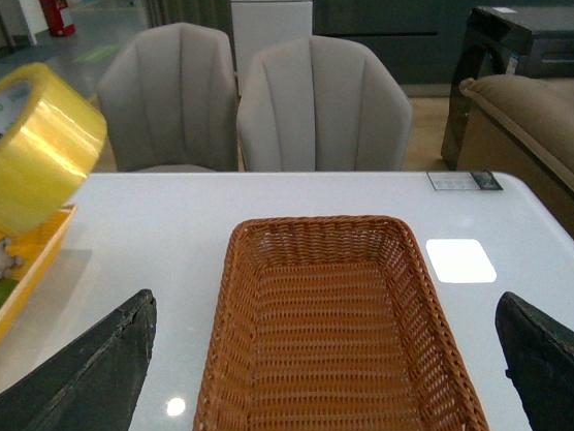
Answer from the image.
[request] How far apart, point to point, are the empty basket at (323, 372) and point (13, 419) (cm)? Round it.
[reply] 42 cm.
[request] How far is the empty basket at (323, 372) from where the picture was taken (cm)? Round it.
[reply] 45 cm.
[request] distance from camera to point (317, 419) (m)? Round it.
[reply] 0.40 m.
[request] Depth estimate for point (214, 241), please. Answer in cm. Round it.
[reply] 66 cm.
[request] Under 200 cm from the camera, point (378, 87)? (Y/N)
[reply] Y.
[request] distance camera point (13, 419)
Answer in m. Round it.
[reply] 0.06 m.
